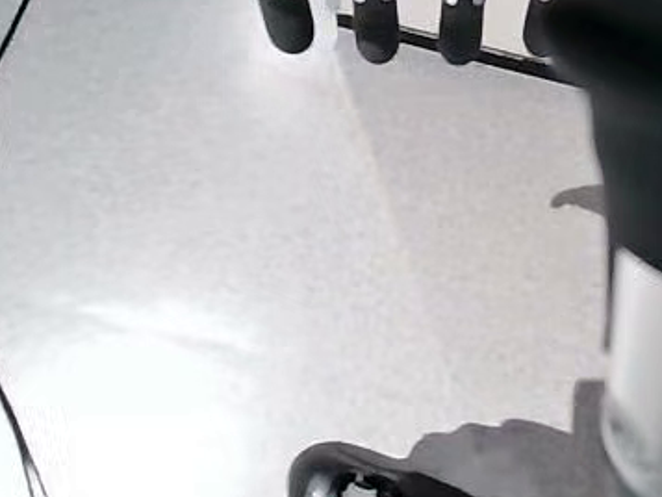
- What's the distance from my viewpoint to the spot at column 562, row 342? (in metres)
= 0.501
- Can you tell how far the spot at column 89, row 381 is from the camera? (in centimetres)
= 54.4
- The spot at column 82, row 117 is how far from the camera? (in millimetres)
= 627
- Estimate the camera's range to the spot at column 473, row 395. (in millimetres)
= 494
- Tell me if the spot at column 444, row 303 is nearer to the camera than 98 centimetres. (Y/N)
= Y
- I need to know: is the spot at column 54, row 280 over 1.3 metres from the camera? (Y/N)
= N
